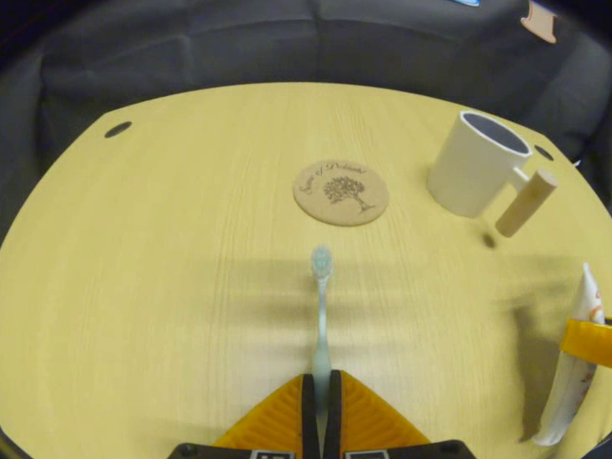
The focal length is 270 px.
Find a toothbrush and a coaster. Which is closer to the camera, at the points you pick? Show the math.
Toothbrush: pixel (323, 339), depth ≈ 16.7 cm
Coaster: pixel (341, 190), depth ≈ 26.8 cm
Depths: 16.7 < 26.8
Closer: toothbrush
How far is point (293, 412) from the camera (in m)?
0.10
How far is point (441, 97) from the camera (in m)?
0.52
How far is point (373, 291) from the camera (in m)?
0.22
